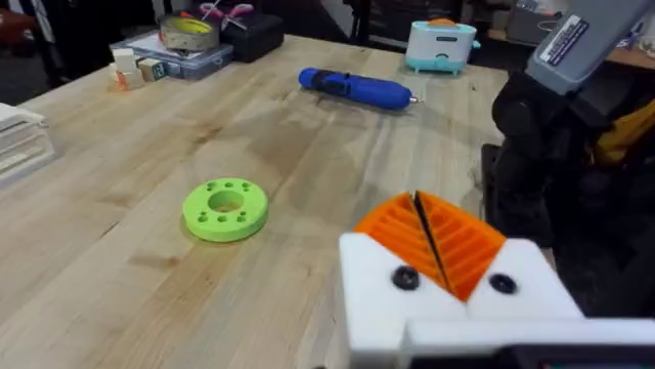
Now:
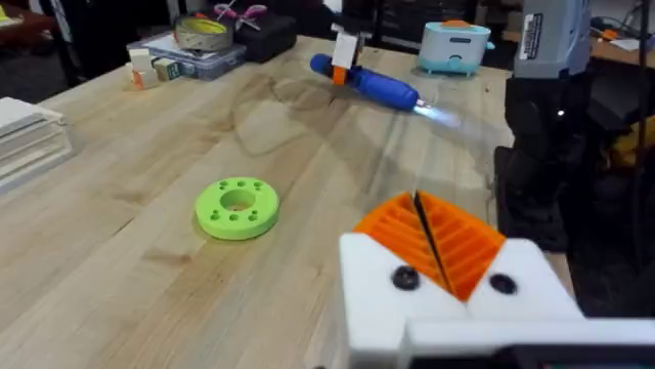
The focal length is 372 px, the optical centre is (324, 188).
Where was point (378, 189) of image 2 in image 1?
[367, 188]
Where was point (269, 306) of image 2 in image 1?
[259, 308]
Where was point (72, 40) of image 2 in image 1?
[54, 40]
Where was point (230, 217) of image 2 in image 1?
[218, 219]
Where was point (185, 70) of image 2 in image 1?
[171, 70]
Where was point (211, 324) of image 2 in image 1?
[200, 327]
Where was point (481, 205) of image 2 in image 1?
[469, 202]
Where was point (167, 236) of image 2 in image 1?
[154, 239]
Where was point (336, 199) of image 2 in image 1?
[325, 199]
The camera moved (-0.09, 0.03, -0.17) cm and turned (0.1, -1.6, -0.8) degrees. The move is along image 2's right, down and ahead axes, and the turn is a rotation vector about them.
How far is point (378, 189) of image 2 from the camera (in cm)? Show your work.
In image 1: (367, 188)
Lens distortion: small
Without the rotation = (367, 188) rotated by (-0.1, 1.6, 0.8) degrees = (378, 189)
Shift in x = 378 - 378 = 0 px, too small to triangulate
Depth by eye ≈ 46.9 cm
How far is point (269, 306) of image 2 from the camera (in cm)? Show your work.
In image 1: (259, 308)
Lens distortion: small
Without the rotation = (259, 308) rotated by (-0.1, 1.6, 0.8) degrees = (268, 307)
Shift in x = 268 - 269 = -1 px, too small to triangulate
Depth by eye ≈ 32.5 cm
